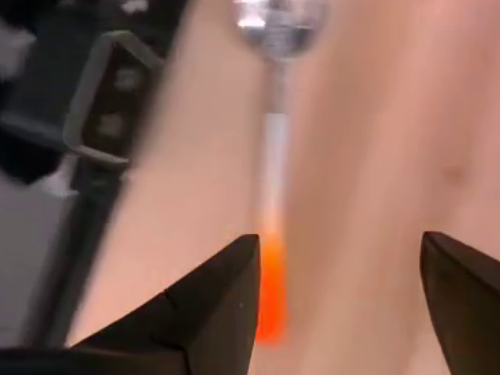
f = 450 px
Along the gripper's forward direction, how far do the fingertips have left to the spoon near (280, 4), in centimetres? About 11.9 centimetres, forward only.
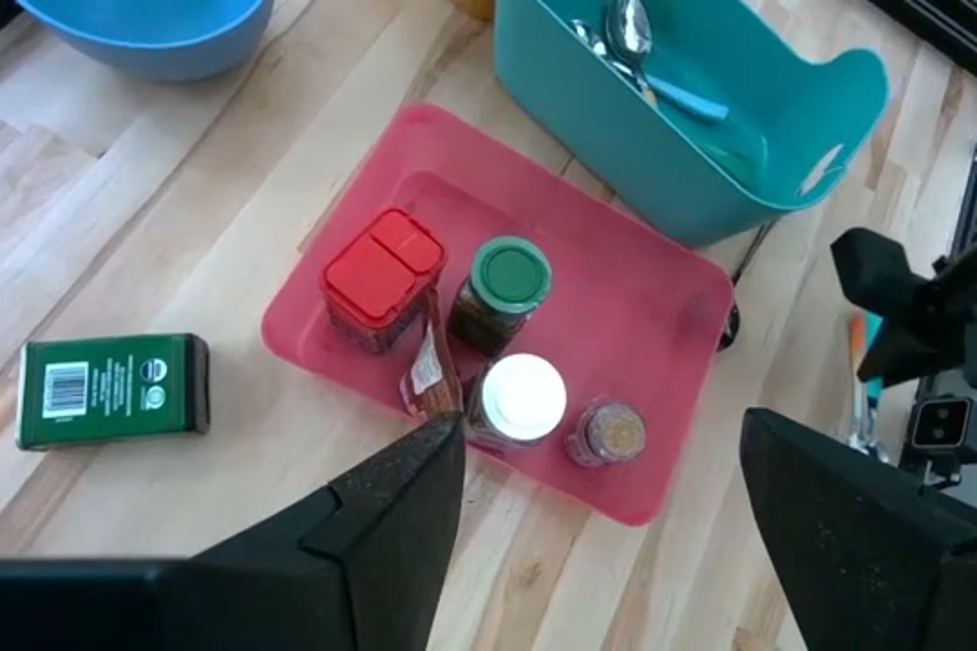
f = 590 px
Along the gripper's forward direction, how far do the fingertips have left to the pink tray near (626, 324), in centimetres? About 32.6 centimetres, forward only.
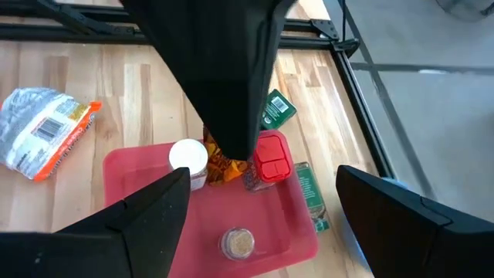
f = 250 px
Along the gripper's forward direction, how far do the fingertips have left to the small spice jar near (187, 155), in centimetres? About 16.7 centimetres, forward only.
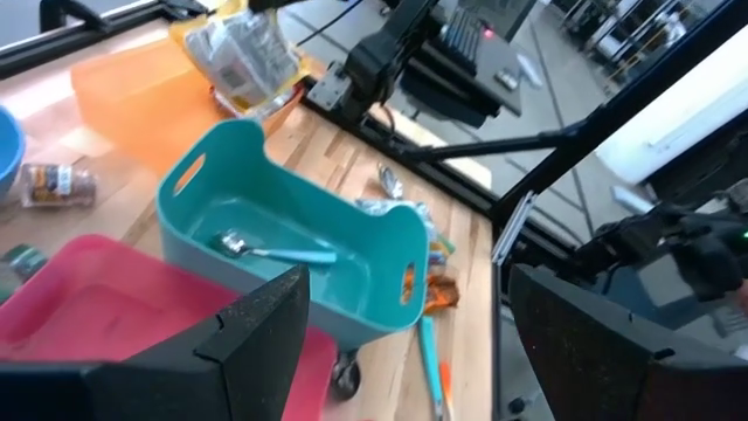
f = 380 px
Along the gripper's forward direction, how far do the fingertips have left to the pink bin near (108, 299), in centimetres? About 21.3 centimetres, forward only.
